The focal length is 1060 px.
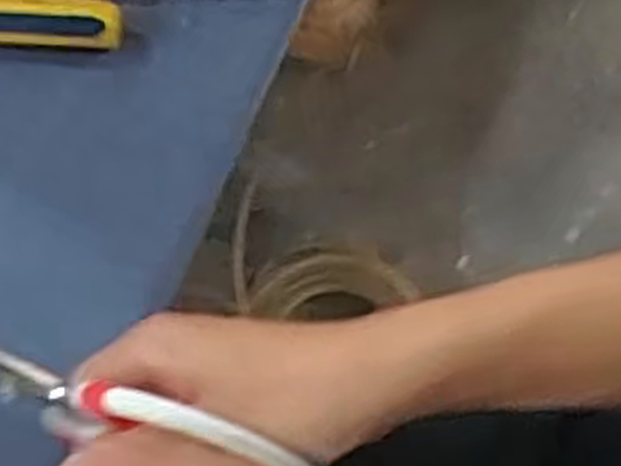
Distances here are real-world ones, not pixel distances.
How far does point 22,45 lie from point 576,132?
1.033 m

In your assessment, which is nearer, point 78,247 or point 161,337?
point 161,337

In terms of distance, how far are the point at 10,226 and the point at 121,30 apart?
0.399 ft

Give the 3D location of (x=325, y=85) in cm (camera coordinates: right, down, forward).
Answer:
(2.0, -19.2, 137.9)

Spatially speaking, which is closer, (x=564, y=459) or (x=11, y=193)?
(x=564, y=459)

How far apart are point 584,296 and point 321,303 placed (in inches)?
35.38

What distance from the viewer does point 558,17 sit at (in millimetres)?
1489

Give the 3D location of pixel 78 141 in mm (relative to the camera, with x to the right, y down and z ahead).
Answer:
(-124, -49, 564)

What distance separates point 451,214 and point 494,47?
0.240m

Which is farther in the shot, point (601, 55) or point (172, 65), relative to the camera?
point (601, 55)

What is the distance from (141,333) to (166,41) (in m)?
0.235

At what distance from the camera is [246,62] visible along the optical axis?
59.2cm

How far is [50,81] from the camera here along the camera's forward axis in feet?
1.890

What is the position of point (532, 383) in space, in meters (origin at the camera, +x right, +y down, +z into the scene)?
(0.081, 0.055, 0.403)

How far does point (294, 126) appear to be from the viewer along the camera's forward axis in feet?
4.484

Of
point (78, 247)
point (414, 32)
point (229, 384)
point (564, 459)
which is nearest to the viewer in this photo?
point (229, 384)

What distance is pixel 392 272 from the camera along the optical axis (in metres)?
1.369

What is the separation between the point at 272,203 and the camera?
1359 millimetres

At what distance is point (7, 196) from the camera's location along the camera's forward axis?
554mm

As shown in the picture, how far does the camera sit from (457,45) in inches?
56.94

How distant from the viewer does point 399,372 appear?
0.389 metres

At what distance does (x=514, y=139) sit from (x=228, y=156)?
0.979m

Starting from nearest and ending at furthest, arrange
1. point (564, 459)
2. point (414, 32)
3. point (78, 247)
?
point (564, 459) → point (78, 247) → point (414, 32)
